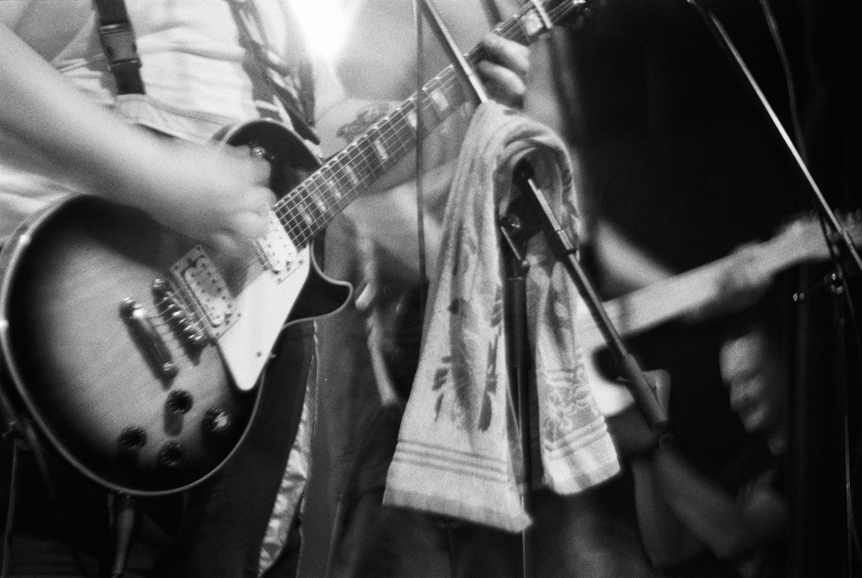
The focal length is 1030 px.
Q: depth from camera for the patterned towel
A) 195.6 cm
B) 103.0 cm
C) 54.3 cm
D) 371.1 cm
A: B)
